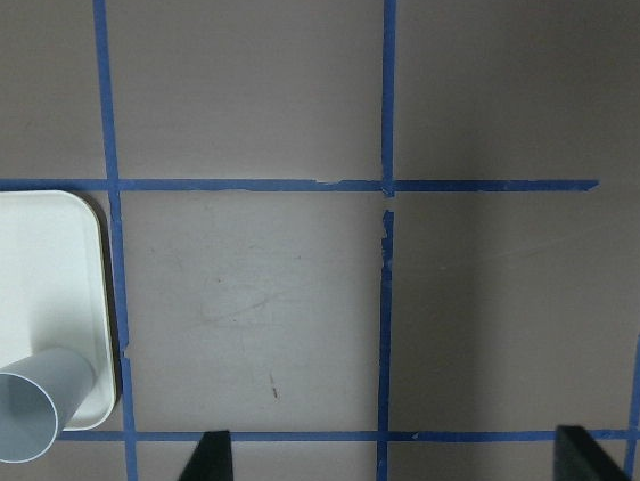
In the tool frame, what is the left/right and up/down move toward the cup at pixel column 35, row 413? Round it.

left by 0.29 metres and down by 0.12 metres

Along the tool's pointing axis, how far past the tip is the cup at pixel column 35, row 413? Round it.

around 0.29 metres

